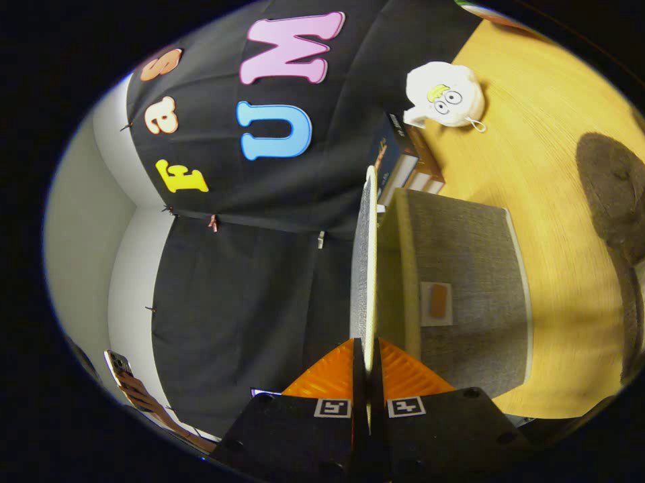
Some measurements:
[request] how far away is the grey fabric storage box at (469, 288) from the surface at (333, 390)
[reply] Close to 15.8cm.
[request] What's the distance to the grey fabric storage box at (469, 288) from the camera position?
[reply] 16.3cm.
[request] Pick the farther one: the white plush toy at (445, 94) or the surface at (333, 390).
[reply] That would be the white plush toy at (445, 94).
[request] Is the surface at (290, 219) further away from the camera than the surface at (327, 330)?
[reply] yes
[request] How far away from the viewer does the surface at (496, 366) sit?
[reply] Estimated at 12.7cm.
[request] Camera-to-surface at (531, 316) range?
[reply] Depth: 15.0cm.
